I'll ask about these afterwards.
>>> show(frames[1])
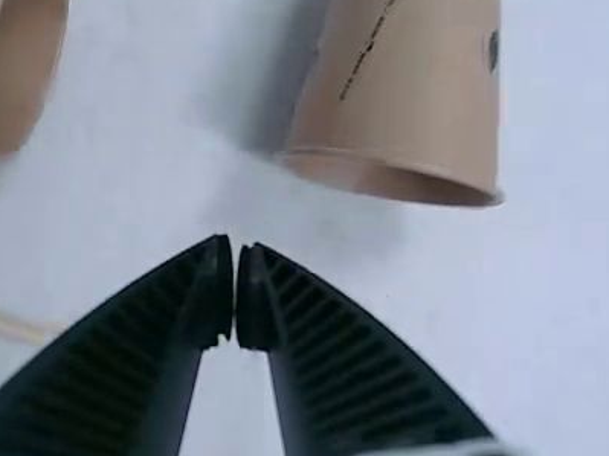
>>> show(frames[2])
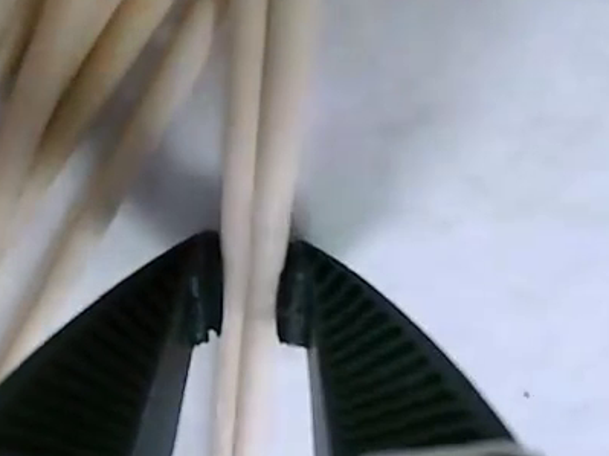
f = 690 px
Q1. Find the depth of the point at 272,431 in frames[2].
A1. ~174 millimetres

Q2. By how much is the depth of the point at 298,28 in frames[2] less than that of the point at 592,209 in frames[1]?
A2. 176 millimetres

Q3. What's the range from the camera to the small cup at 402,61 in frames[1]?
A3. ~199 millimetres

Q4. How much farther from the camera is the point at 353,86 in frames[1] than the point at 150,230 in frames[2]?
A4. 55 millimetres

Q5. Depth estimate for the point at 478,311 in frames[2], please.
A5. ~152 millimetres

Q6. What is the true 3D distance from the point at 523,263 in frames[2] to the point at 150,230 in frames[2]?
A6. ~78 millimetres

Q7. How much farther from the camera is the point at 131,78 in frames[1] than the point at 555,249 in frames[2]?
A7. 108 millimetres

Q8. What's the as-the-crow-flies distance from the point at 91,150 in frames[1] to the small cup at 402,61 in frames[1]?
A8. ~118 millimetres

